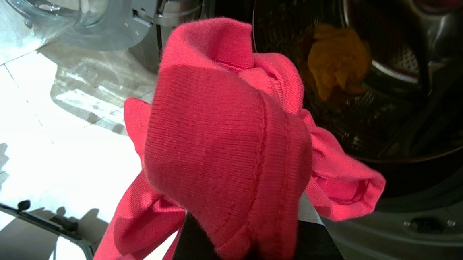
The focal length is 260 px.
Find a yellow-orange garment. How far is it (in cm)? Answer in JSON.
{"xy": [337, 56], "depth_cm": 70.8}
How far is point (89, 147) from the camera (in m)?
0.846
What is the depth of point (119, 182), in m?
0.836
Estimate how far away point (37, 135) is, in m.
0.825
